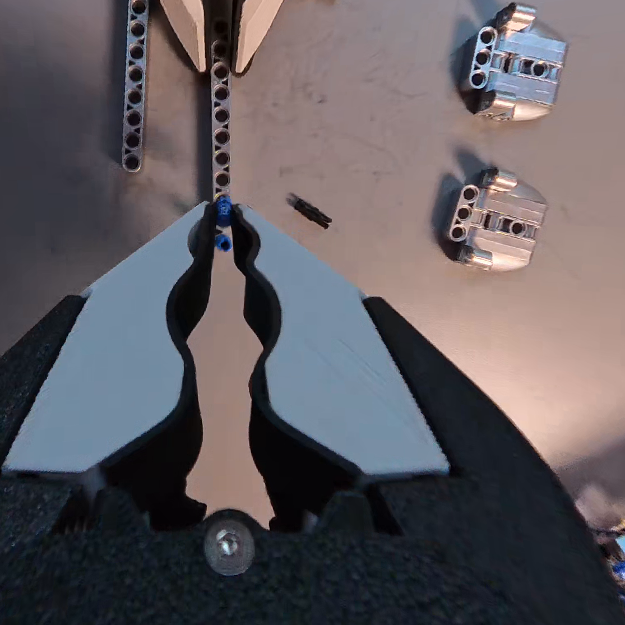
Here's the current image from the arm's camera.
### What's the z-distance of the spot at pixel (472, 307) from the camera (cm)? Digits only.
21.4

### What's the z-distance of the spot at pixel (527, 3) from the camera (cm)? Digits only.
18.8

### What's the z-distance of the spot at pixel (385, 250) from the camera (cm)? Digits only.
19.8

